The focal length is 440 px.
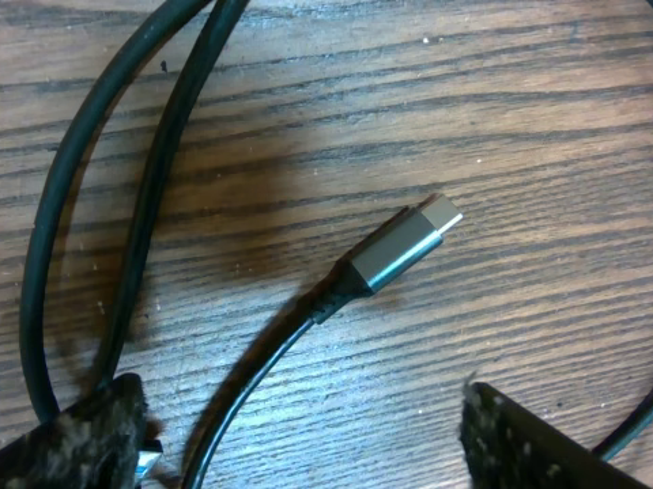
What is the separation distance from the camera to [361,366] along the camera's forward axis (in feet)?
0.396

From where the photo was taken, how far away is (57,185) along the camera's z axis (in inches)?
3.51

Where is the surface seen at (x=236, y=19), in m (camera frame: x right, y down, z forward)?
(-0.019, -0.046, 0.090)

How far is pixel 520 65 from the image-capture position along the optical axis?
10.6 cm

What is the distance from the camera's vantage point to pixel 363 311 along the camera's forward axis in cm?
11.6

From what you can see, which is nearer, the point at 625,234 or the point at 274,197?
the point at 274,197

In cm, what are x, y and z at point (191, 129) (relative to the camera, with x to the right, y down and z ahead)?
(-2.9, -2.5, 9.5)

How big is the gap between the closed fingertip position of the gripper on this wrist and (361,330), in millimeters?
29

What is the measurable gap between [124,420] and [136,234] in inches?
1.53

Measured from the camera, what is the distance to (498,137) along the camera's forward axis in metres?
0.110

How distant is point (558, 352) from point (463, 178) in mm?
64

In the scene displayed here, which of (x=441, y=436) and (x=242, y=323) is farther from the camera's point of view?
(x=441, y=436)

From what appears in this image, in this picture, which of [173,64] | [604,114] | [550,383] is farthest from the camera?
[550,383]

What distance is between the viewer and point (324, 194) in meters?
0.105

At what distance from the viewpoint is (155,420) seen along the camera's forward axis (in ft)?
0.369

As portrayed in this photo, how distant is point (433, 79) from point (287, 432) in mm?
99

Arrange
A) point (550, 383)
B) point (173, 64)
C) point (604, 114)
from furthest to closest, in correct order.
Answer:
1. point (550, 383)
2. point (604, 114)
3. point (173, 64)

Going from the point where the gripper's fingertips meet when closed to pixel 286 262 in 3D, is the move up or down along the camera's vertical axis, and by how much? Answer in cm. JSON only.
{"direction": "up", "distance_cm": 2.9}

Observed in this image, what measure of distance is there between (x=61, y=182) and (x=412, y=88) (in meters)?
0.079

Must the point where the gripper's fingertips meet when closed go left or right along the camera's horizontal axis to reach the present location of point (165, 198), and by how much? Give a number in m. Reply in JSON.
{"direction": "left", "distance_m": 0.032}

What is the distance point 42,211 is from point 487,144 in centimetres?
10.2

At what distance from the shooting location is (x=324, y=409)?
0.401ft

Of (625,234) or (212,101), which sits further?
(625,234)

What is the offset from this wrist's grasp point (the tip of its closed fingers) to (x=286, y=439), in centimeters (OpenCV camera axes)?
(-0.7, 2.0, 2.7)

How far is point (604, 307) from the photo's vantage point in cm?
13.2

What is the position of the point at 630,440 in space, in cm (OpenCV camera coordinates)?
(10.0, 6.5, 14.8)
